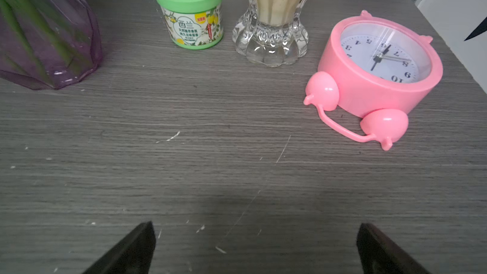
### How far in front of the tool tip does the pink alarm clock sit along the tool axis, ignoring sideways offset, in cm? Tell me briefly.
About 9.8 cm along the axis.

### how far is the small purple vase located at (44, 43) off the gripper centerline, left or right, in cm? Tell me briefly.
Roughly 17.3 cm left for the small purple vase.

### Please report the left/right offset of the pink alarm clock from the gripper. Give it in cm. Tell me briefly.
Best guess: 9.8 cm right.

